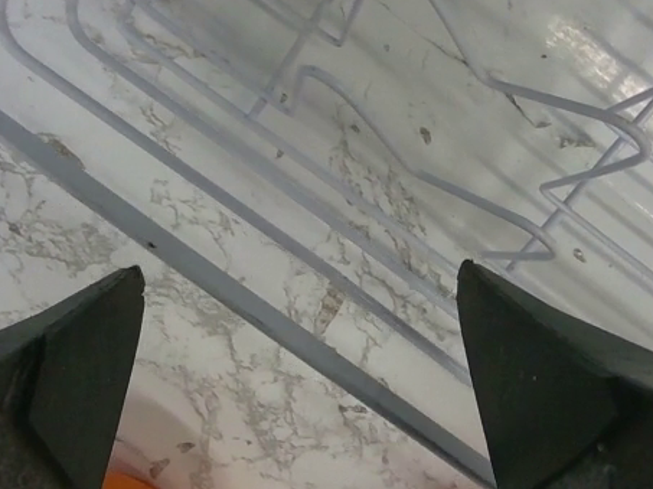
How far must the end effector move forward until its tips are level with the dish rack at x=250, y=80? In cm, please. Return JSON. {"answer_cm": 10.6}
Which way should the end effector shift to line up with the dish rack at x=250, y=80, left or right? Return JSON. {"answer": "left"}
